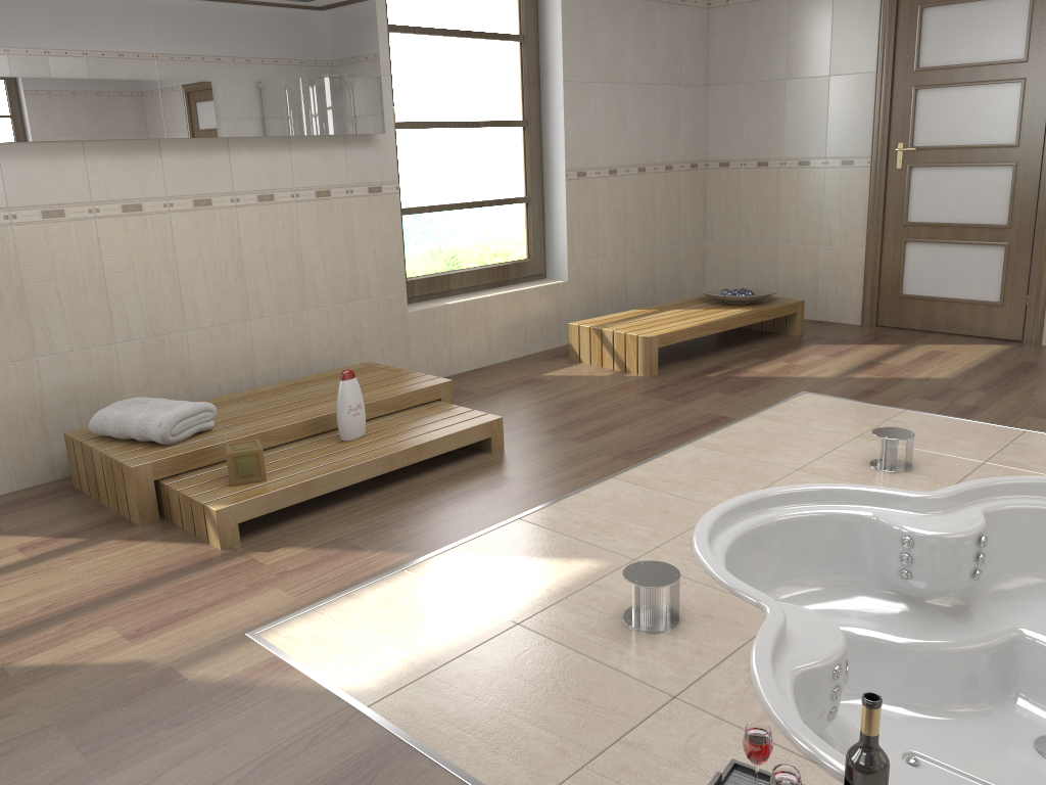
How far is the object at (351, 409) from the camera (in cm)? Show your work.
Edges: (348, 368), (352, 440)
Physical size: about 27.7 cm
Size in pixels = sqrt((352 - 348)^2 + (440 - 368)^2) = 72 px
Focal length: about 910 px
Distance from the camera = focal length * physical size / size in pixels = 910 * 27.7 / 72 = 350.1 cm
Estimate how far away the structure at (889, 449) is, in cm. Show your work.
Edges: (892, 426), (892, 472)
Physical size: about 17.0 cm
Size in pixels = 472 - 426 = 46 px
Distance from the camera = focal length * physical size / size in pixels = 910 * 17.0 / 46 = 336.3 cm
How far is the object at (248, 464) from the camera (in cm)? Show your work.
Edges: (244, 439), (248, 483)
Physical size: about 15.4 cm
Size in pixels = sqrt((248 - 244)^2 + (483 - 439)^2) = 44 px
Distance from the camera = focal length * physical size / size in pixels = 910 * 15.4 / 44 = 318.5 cm
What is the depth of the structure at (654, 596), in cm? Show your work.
Edges: (651, 560), (651, 632)
Physical size: about 18.8 cm
Size in pixels = 632 - 560 = 72 px
Distance from the camera = focal length * physical size / size in pixels = 910 * 18.8 / 72 = 237.6 cm
